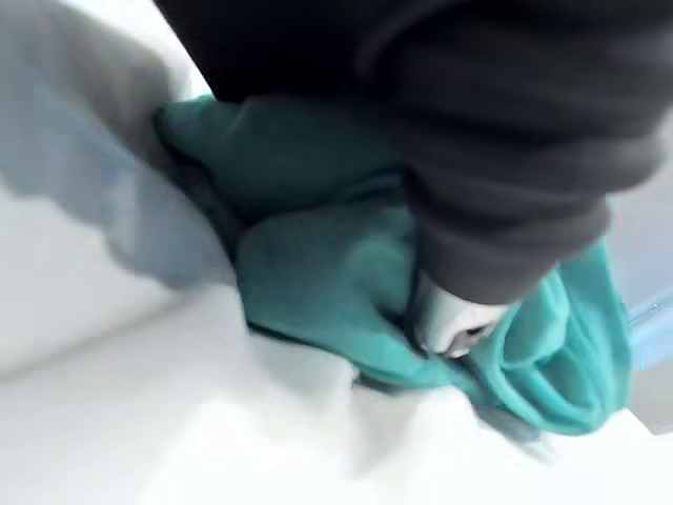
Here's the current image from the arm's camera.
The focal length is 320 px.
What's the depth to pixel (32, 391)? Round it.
8 centimeters
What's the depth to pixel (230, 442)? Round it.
10 centimeters
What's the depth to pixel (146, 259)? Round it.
11 centimeters
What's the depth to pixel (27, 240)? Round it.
9 centimeters
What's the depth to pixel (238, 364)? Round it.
11 centimeters
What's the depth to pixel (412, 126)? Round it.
7 centimeters
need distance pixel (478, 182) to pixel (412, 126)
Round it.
2 centimeters
